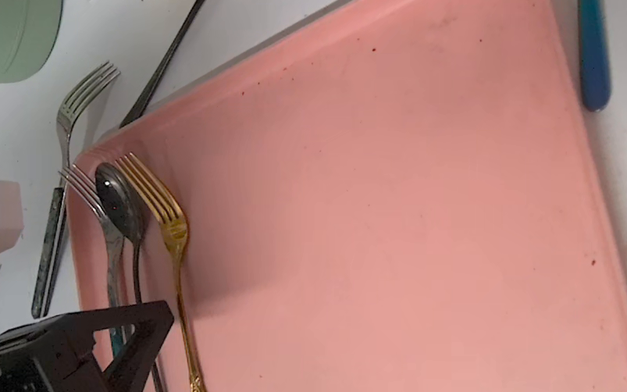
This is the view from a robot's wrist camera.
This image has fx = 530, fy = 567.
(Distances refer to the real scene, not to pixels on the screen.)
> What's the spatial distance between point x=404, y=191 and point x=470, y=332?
70 millimetres
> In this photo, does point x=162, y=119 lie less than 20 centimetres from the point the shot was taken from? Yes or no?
no
